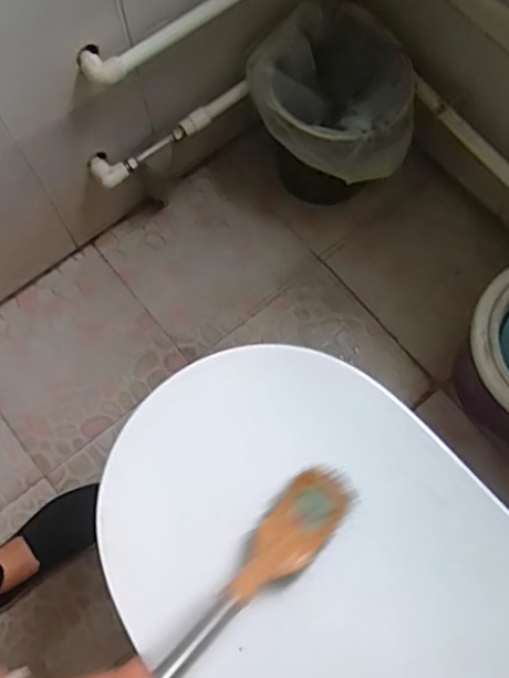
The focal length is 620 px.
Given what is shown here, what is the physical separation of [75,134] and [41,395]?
42.7 centimetres

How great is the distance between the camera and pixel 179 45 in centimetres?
83.2

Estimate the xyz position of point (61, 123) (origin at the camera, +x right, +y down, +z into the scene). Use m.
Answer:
(-0.265, -0.296, 0.849)

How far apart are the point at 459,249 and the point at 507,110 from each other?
0.250 meters

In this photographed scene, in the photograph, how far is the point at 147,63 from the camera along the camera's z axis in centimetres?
83.5

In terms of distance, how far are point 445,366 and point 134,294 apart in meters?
0.547

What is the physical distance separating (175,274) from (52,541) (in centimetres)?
48.7

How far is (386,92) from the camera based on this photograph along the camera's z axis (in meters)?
0.933

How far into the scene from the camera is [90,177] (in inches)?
39.26

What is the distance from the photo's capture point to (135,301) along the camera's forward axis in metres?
1.086

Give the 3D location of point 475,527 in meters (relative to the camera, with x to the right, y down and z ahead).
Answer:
(0.207, 0.176, 0.580)

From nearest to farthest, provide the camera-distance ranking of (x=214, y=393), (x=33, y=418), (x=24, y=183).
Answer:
1. (x=214, y=393)
2. (x=24, y=183)
3. (x=33, y=418)

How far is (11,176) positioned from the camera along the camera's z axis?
2.821 feet

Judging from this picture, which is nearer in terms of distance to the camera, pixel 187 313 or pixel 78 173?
pixel 78 173

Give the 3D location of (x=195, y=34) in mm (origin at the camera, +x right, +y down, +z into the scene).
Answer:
(-79, -406, 829)

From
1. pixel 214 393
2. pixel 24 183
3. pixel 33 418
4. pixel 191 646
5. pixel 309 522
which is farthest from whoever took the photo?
pixel 33 418

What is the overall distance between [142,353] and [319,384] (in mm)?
496

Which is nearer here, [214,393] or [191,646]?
[191,646]

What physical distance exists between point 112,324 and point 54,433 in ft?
0.675

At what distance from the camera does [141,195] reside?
109.8 cm

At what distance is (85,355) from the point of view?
1.050m

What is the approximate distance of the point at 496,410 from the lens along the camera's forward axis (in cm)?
100.4

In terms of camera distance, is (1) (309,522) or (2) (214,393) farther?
(2) (214,393)
